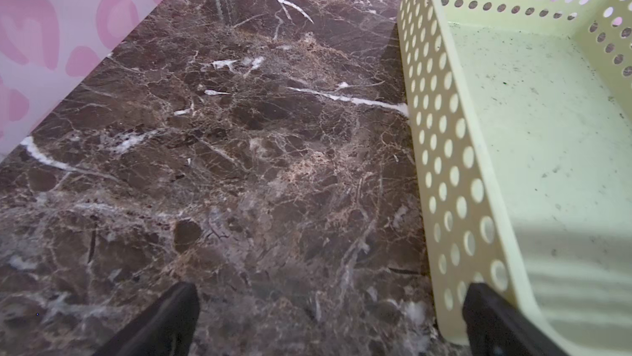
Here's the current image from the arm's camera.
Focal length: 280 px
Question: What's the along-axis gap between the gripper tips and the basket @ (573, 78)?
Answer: 19.7 cm

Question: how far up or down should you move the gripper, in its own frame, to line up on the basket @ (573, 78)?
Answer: up 1.4 cm

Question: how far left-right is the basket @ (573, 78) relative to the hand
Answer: right 22.9 cm

